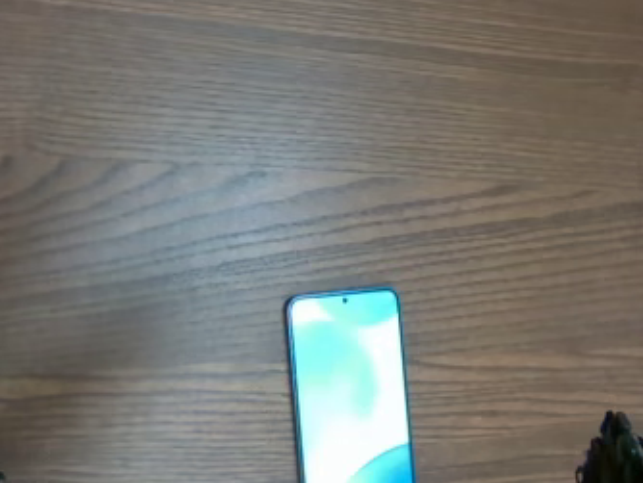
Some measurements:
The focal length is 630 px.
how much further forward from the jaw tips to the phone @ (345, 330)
259 mm
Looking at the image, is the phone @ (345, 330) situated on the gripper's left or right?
right
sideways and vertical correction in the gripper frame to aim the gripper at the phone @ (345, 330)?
31 mm to the right / 154 mm down
